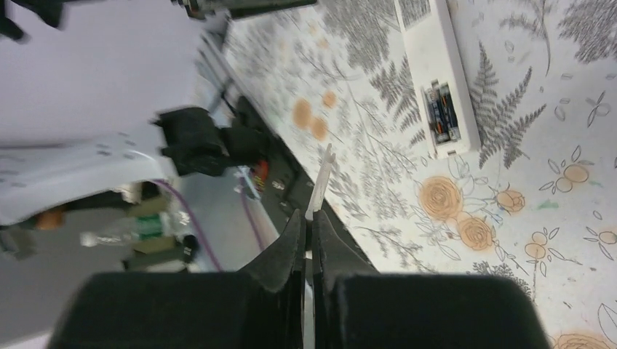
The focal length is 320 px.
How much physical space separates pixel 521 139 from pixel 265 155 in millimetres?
338

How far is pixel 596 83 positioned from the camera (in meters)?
0.192

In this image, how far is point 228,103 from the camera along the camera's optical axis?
0.579m

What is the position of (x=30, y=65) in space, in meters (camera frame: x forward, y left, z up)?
(0.529, 0.476, 0.191)

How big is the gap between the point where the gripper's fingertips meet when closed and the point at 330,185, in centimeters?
24.1

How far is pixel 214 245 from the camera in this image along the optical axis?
70.9 cm

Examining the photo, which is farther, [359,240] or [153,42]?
[153,42]

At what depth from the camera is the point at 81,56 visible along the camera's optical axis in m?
0.558

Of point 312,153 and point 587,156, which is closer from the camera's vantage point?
point 587,156

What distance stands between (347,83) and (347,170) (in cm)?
9.8

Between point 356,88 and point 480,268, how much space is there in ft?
0.695

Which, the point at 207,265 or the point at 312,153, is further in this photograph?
the point at 207,265

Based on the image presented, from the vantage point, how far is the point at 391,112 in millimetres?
310

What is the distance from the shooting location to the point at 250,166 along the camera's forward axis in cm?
48.9

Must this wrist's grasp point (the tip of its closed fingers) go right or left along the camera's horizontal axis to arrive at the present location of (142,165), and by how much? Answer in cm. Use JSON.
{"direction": "left", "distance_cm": 20.6}

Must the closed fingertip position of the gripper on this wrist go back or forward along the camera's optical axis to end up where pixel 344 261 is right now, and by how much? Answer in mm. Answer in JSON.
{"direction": "back", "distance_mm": 65}

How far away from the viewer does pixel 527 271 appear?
0.232 m

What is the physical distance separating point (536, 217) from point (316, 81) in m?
0.272

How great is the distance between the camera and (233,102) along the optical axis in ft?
1.835

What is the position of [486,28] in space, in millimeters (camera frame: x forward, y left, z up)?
(236, -133, 113)

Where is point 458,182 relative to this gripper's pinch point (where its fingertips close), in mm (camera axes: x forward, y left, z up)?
(117, -125, 14)

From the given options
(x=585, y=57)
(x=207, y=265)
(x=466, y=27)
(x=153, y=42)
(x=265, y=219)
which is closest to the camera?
(x=585, y=57)

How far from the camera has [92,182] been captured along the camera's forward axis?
0.368 m

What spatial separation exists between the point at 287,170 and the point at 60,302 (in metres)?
2.027

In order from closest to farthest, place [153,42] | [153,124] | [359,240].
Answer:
[359,240] < [153,124] < [153,42]

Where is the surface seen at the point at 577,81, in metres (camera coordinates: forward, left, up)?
(0.199, -0.170, 0.062)

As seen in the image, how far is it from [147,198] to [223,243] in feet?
3.000
